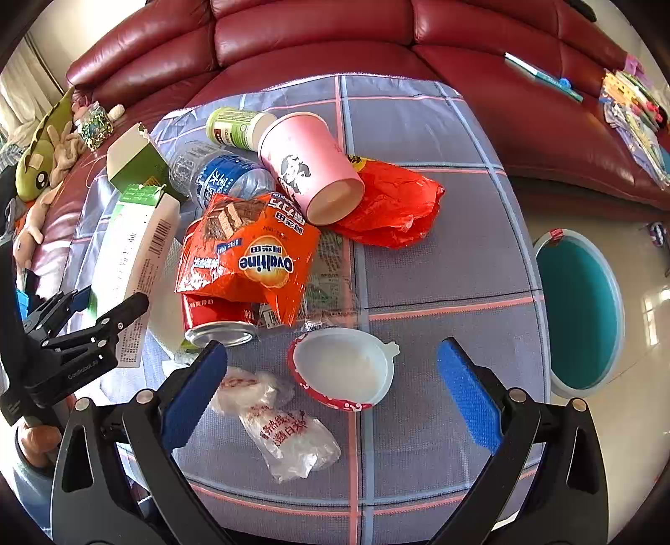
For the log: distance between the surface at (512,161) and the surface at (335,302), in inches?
About 19.8 inches.
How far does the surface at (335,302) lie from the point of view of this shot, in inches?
About 7.8 inches.
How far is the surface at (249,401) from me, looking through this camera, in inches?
About 6.0 inches.
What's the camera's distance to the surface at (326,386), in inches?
About 6.3 inches.
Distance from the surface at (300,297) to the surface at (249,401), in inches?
About 3.2 inches.
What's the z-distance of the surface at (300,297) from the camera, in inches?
About 6.0 inches.
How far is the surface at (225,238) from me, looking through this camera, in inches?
About 6.0 inches.
